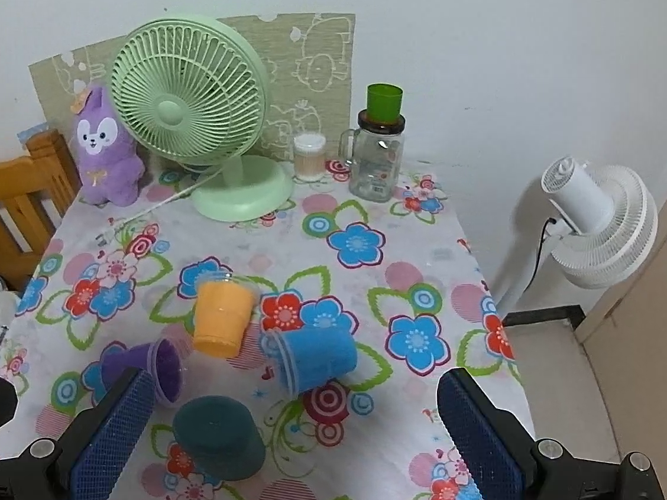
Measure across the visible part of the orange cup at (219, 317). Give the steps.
Physical size: about 6.3 cm
Edge pixels: (194, 312), (249, 324)
Size in pixels = sqrt((249 - 194)^2 + (324 - 312)^2) = 56 px
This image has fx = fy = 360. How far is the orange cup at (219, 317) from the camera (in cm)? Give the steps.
Depth = focal length * physical size / size in pixels = 360 * 6.3 / 56 = 40.5 cm
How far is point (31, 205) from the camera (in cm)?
67.1
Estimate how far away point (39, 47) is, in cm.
45.0
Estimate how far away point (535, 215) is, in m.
0.796
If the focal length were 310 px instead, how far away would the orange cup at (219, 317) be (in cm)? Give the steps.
Depth = focal length * physical size / size in pixels = 310 * 6.3 / 56 = 34.9 cm
